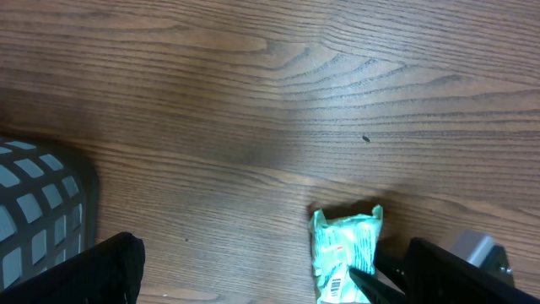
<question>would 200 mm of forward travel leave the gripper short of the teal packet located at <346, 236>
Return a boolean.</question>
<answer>False</answer>
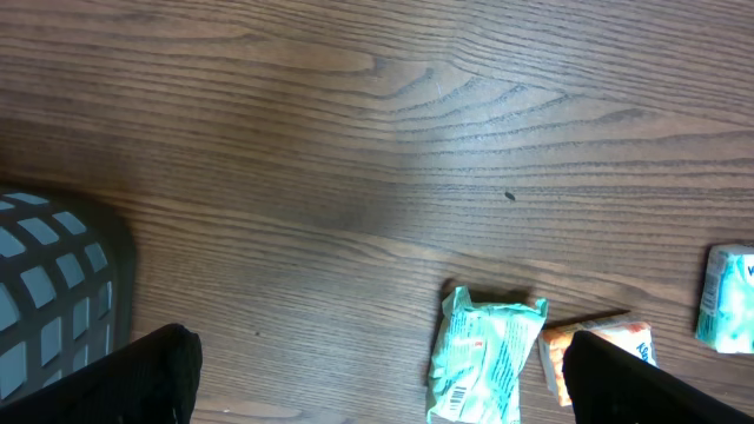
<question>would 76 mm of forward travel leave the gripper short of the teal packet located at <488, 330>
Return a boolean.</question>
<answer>True</answer>
